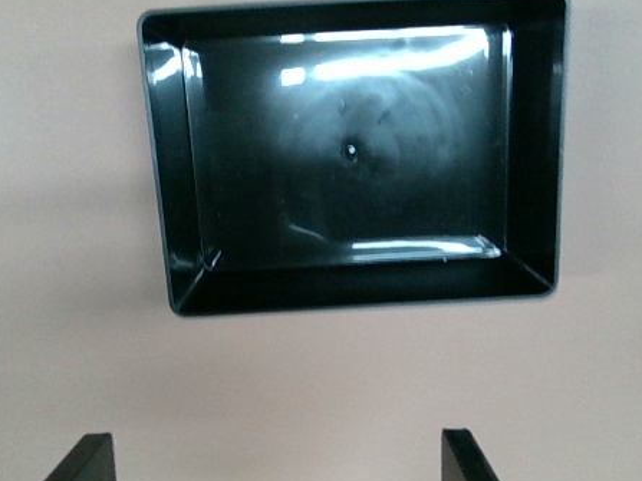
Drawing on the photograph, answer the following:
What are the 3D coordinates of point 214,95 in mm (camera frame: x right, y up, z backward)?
(-99, 135, -517)

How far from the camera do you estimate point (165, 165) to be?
18.35 inches

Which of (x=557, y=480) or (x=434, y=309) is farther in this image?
(x=557, y=480)

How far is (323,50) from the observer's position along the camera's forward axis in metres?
0.508

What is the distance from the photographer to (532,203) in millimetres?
509

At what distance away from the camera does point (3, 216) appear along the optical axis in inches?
21.38

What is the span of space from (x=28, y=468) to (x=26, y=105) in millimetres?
397

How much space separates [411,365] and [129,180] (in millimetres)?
341

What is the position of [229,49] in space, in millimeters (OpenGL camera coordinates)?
(-84, 175, -507)

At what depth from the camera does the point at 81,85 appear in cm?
51.3

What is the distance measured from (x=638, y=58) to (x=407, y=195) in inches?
9.70

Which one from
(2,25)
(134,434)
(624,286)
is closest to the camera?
(2,25)

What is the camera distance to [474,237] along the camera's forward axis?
55.2 centimetres

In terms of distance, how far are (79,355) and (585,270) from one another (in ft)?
1.732

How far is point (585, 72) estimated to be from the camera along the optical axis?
515 millimetres

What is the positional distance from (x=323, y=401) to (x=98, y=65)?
403mm

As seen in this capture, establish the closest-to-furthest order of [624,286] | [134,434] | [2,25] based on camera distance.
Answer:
[2,25], [624,286], [134,434]

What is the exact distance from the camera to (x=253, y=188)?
0.538m

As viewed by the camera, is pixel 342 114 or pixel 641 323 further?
pixel 641 323

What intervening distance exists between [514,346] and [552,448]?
13.2 centimetres

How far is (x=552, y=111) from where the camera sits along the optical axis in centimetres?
47.3

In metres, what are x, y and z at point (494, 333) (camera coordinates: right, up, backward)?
(0.180, -0.097, -0.576)

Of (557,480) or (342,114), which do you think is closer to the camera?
(342,114)
